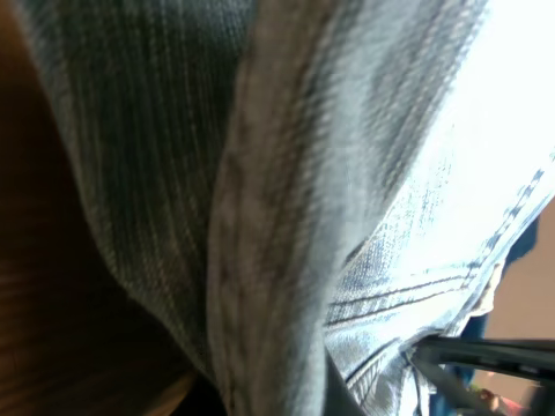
- Compute the depth of the spot at pixel (68,274) in camera coordinates.
- 61 millimetres
- Distance of the spot at pixel (193,269) from the lens?
- 71 millimetres
- Tell me the distance between the camera and the spot at pixel (141,164).
- 63 millimetres
